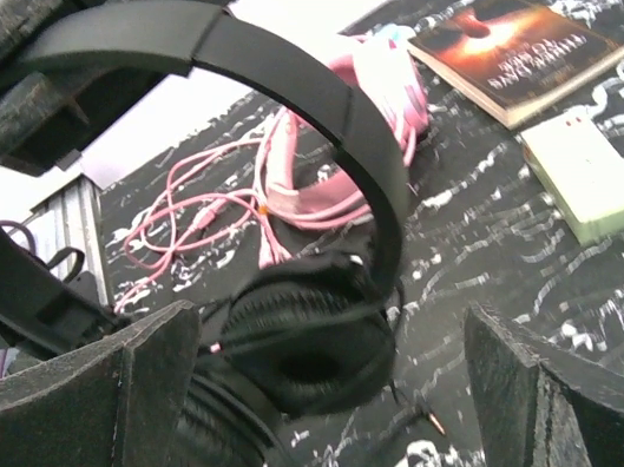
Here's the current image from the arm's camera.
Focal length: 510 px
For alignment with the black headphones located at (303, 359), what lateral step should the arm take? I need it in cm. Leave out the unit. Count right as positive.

-1.1

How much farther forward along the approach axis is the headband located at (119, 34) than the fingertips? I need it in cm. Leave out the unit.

4.0

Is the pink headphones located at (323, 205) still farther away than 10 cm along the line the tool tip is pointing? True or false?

true

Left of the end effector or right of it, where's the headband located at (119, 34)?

left

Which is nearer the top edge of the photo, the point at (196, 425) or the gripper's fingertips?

the gripper's fingertips

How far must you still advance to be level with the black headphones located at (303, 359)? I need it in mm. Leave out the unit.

11

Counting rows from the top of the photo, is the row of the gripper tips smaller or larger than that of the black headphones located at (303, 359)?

smaller

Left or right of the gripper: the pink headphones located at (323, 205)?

left

